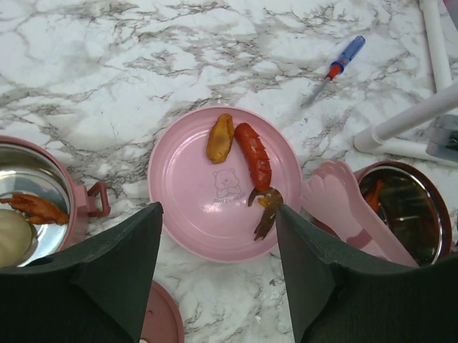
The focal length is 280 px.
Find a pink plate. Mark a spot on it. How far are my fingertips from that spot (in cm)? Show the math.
Where the fingertips would meet: at (218, 210), depth ≈ 14.9 cm
Pink plate: at (202, 194), depth ≈ 36.1 cm
Ahead = object depth - fingertip depth = 36.1 - 14.9 = 21.2 cm
Right of the fingertips ≈ -3.0 cm
Down from the fingertips ≈ 0.7 cm
Straight-line distance = √(ahead² + right² + down²) = √(21.2² + (-3.0)² + 0.7²) = 21.4 cm
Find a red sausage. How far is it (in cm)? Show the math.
Position in the image: (248, 139)
Edges: (242, 123), (268, 188)
Size in the image = √((268 - 242)² + (188 - 123)²) = 70 px
Physical size ≈ 9.3 cm
Depth = focal length · physical size / size in the image = 280 · 9.3 / 70 = 37.2 cm
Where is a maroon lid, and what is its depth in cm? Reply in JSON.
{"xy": [162, 324], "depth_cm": 30.4}
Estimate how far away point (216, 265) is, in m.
0.345
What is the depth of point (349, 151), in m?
0.445
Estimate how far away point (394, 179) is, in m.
0.362
